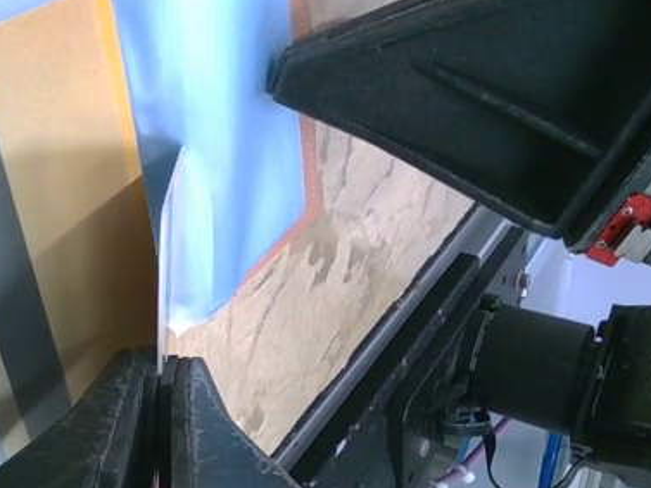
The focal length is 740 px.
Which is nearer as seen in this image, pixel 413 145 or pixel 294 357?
pixel 413 145

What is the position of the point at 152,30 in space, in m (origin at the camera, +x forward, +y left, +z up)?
(0.155, 0.037, 0.046)

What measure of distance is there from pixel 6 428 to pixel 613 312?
35.8cm

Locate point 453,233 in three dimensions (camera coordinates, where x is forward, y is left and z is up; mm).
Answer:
(420, -67, 6)

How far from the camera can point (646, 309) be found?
0.400 meters

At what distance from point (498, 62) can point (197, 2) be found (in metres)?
0.073

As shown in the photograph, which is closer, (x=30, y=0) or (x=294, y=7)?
(x=30, y=0)

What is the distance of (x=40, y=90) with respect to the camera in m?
0.131

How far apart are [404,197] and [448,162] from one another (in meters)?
0.140

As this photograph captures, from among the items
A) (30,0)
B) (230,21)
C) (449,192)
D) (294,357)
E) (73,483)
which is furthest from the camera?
(449,192)

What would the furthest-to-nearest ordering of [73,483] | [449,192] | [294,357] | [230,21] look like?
[449,192]
[294,357]
[230,21]
[73,483]

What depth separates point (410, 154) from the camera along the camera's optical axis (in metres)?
0.199

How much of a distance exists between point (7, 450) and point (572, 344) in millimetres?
334

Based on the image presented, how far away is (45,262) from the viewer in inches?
5.43

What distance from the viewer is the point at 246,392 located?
0.248 metres

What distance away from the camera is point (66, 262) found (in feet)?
0.470

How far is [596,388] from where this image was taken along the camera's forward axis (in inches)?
15.49

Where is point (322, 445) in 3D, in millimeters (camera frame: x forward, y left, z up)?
(313, 3, -84)

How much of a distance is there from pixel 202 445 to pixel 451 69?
0.126 metres

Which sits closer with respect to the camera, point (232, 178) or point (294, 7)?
point (232, 178)

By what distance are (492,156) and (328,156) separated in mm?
78

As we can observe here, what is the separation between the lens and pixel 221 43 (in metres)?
0.176

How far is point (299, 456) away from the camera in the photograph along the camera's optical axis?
301 millimetres
